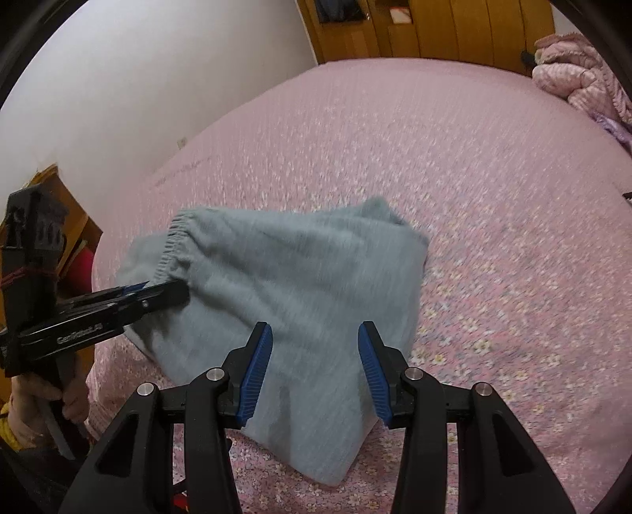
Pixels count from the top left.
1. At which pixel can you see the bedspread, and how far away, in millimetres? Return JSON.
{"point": [434, 166], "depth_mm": 239}
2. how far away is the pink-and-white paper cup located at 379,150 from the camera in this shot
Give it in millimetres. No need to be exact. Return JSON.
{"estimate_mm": null}
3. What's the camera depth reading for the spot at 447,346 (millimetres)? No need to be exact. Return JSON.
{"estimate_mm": 137}
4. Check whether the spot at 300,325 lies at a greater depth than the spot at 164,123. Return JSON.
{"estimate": false}
